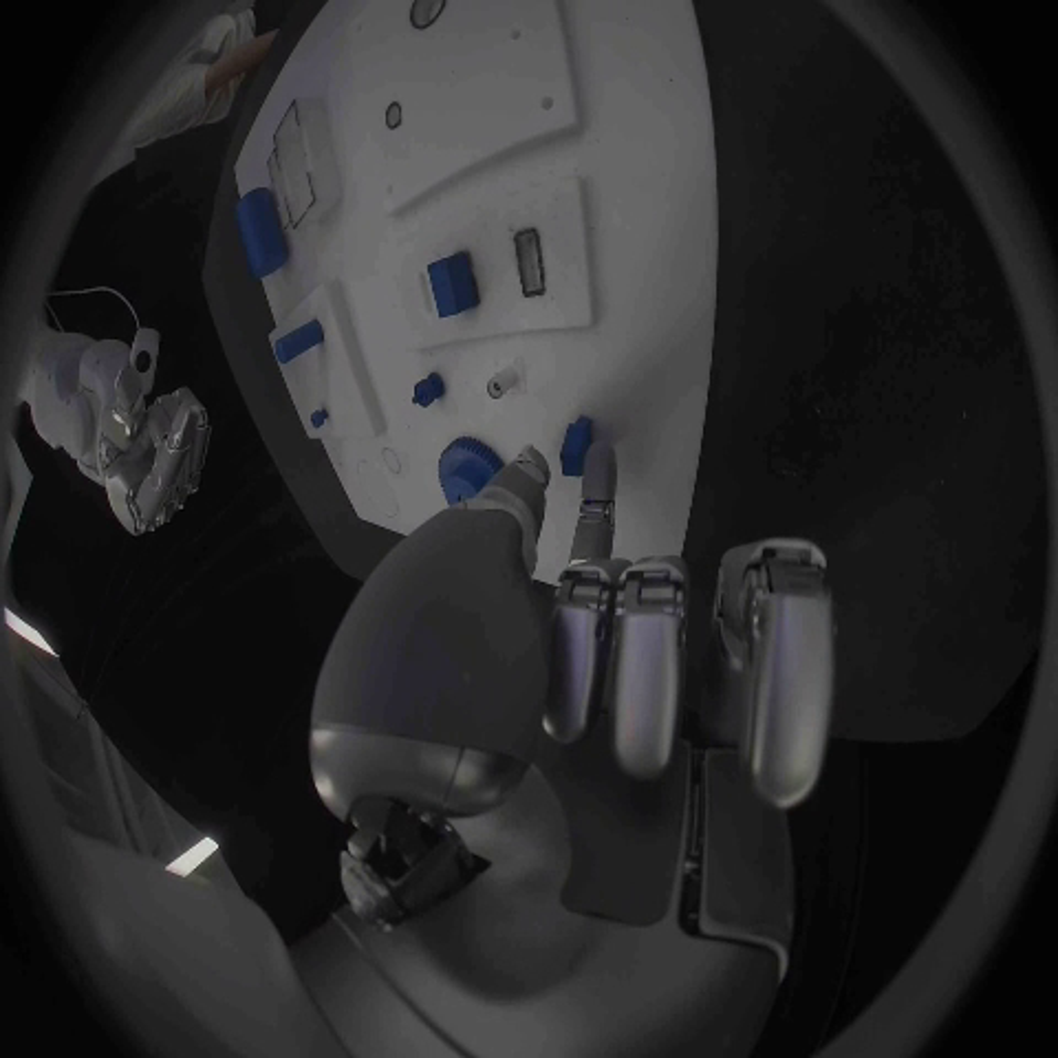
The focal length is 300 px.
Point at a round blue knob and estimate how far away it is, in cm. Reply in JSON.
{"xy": [463, 468], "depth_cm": 19.6}
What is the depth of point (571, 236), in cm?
9.6
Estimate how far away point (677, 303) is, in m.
0.100
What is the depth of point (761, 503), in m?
0.132
